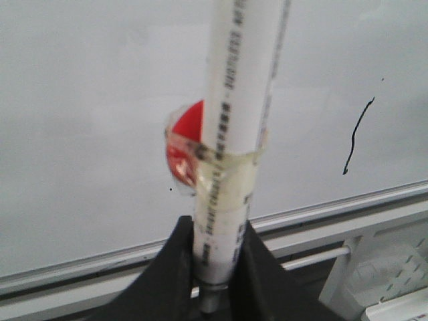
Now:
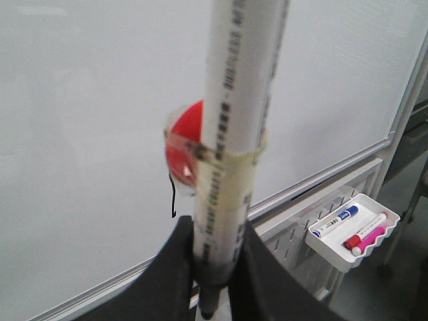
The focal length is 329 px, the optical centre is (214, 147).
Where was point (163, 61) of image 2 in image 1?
[377, 26]
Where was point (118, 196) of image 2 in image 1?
[303, 146]
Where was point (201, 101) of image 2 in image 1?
moved
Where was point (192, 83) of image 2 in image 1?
[397, 49]
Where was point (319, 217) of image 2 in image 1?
out of view
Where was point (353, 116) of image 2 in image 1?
out of view
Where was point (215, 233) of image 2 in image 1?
moved
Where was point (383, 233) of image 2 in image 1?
out of view
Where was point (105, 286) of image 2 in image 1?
[274, 217]
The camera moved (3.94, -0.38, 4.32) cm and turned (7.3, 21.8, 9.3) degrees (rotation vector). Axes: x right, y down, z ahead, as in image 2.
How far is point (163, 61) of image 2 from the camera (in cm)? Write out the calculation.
In image 1: (377, 26)
Lens distortion: small
With the camera's turn undone = (377, 26) rotated by (-7.3, -21.8, -9.3) degrees = (222, 69)
Shift in x = 222 - 163 = 59 px
Pixels from centre = 222 - 214 = 8 px
Depth = (focal length · move right - pixels from centre · move ahead) / shift = (329 · 3.94 - 8 · 4.32) / 59 = (1296.26 - 34.56) / 59 = 1261.7 / 59 = 21.4 cm
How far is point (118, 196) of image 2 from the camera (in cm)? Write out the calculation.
In image 1: (303, 146)
Lens distortion: small
With the camera's turn undone = (303, 146) rotated by (-7.3, -21.8, -9.3) degrees = (178, 184)
Shift in x = 178 - 118 = 60 px
Pixels from centre = 178 - 214 = -36 px
Depth = (focal length · move right - pixels from centre · move ahead) / shift = (329 · 3.94 - (-36) · 4.32) / 60 = (1296.26 - (-155.52)) / 60 = 1451.78 / 60 = 24.2 cm
